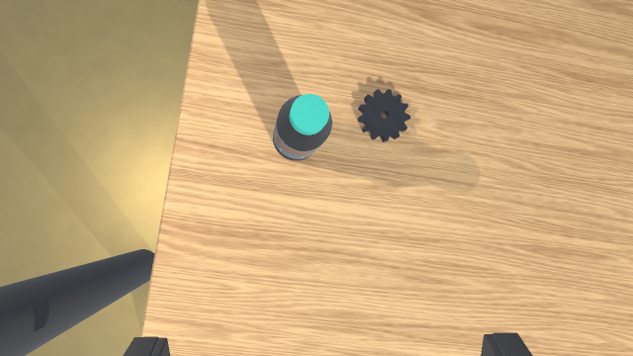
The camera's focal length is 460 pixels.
Which one's nearer, the bottle seen at (x=302, y=127) or pixel (x=602, y=225)?
=> bottle seen at (x=302, y=127)
Which object lies further away from the lens, pixel (x=52, y=241) or the gear seen at (x=389, y=109)?
=> pixel (x=52, y=241)
Depth reading at pixel (x=323, y=268)? Use cm. Leave out the unit.
=> 46.0
What distance separates the bottle seen at (x=302, y=127) from pixel (x=41, y=73)? Use cm. Leave out the unit.
=> 121.5
Pixel (x=391, y=55) or pixel (x=41, y=73), which one's closer?
=> pixel (x=391, y=55)
How far is pixel (x=399, y=81) from where the picture was taken? Use cm. Leave out the unit.
=> 48.9
